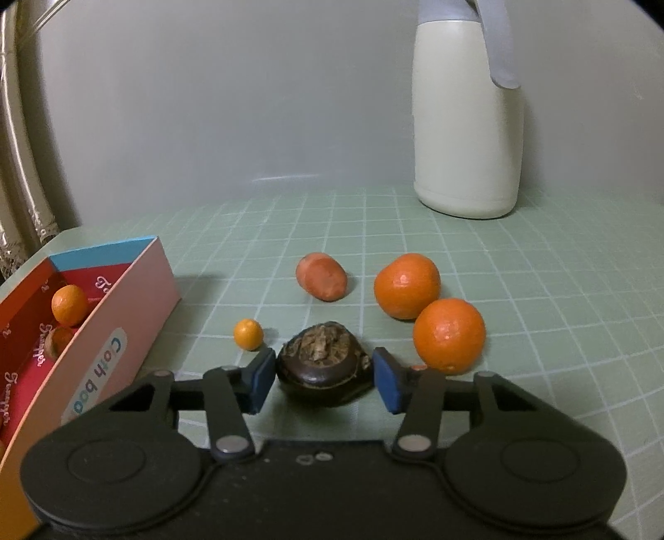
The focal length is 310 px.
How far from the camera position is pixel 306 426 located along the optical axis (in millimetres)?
140

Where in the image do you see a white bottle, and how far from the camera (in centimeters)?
[467, 121], 23.7 centimeters

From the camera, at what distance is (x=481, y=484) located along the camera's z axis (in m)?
0.041

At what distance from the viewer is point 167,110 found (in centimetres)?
39.4

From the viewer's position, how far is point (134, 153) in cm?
44.3

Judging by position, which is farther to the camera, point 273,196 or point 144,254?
point 273,196

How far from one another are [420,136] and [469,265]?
0.150 meters

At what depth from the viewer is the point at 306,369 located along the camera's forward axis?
12.6cm

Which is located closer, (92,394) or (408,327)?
(92,394)

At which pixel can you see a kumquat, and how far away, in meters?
[248, 333], 0.178 meters

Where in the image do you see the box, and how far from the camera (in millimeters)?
[137,291], 182 millimeters

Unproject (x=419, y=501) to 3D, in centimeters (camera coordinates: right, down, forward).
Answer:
(1.6, 3.7, 4.0)

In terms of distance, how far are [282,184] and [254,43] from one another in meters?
0.222

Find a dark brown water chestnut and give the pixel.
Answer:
(324,366)

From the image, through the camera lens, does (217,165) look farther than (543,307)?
Yes

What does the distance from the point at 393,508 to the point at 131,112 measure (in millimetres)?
597

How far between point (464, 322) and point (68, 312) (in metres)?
0.302

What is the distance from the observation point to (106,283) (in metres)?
0.238

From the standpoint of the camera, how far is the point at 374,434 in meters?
0.133

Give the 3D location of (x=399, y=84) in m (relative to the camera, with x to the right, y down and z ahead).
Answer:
(0.099, -0.259, 0.336)

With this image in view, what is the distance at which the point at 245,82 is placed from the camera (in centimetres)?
36.2
